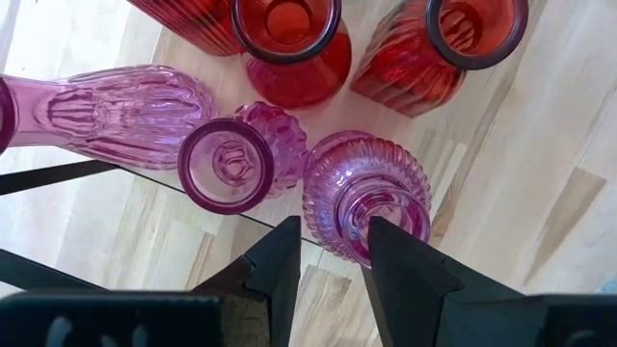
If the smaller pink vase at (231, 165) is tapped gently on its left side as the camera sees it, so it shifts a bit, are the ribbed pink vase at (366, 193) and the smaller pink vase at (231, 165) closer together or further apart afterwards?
Closer together
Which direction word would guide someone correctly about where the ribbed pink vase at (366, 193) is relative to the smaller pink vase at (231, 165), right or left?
Right
